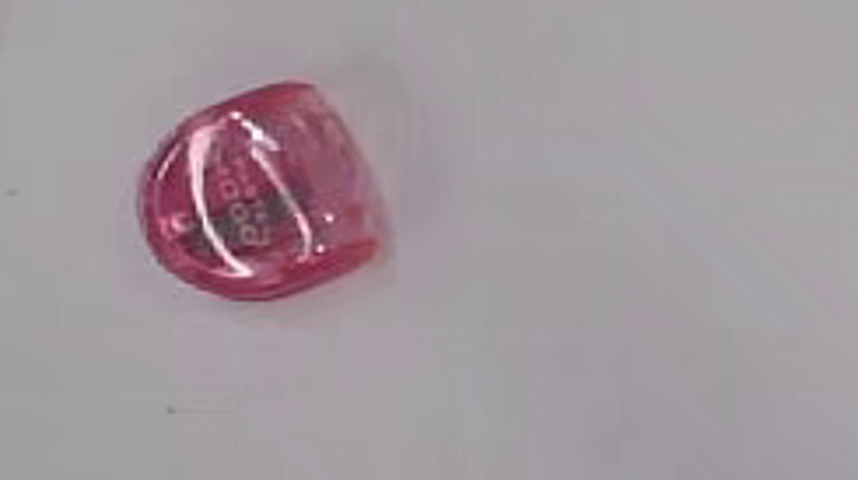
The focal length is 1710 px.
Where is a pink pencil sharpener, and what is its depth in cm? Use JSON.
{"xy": [260, 208], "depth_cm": 31.7}
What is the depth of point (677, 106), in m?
0.336
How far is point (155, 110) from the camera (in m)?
0.333
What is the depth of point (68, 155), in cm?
33.3
